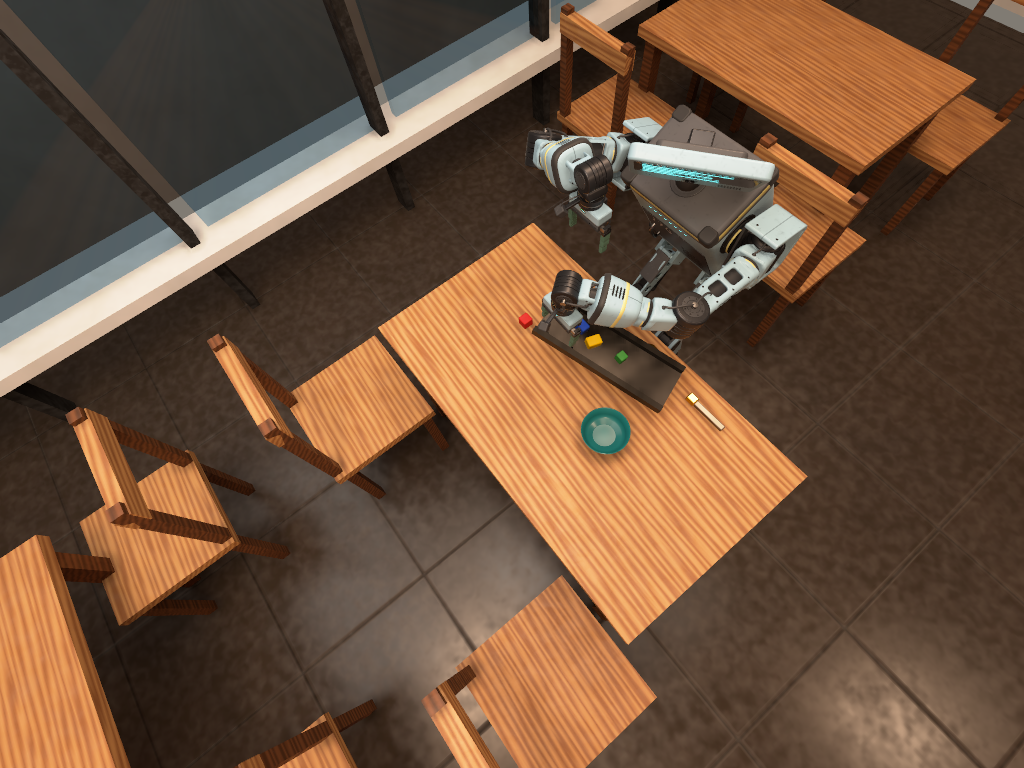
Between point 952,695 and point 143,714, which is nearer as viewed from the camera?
point 952,695

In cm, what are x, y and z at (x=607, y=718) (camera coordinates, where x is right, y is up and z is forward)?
(28.5, -99.9, 149.9)

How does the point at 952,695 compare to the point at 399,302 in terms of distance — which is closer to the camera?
the point at 952,695

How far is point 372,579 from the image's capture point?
2165mm

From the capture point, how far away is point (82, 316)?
2.203 meters

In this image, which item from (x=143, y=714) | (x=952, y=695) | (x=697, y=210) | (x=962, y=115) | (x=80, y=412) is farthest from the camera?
(x=962, y=115)

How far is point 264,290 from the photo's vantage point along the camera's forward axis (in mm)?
2838

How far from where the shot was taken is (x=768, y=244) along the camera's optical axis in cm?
129.4

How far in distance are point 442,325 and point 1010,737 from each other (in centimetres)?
249.5

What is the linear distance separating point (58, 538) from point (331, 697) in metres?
1.533

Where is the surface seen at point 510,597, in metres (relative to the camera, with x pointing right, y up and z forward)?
(-0.006, -0.892, 2.096)

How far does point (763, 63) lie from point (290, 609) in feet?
10.147

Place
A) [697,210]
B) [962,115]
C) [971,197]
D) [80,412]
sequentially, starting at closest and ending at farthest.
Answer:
[697,210] → [80,412] → [962,115] → [971,197]

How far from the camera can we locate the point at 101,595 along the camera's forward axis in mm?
2221

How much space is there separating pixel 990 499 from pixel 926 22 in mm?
3224

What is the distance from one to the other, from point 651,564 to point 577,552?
0.203 metres

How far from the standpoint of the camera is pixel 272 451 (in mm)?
2439

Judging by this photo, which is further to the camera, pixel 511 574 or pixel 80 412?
pixel 511 574

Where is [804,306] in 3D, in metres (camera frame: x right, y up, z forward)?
(1.485, 0.393, 2.547)

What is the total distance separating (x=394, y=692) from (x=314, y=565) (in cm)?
62.5

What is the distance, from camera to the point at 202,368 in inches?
104.68

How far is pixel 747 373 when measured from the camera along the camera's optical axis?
242.3 cm

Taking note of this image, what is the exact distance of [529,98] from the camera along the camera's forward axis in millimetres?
3319
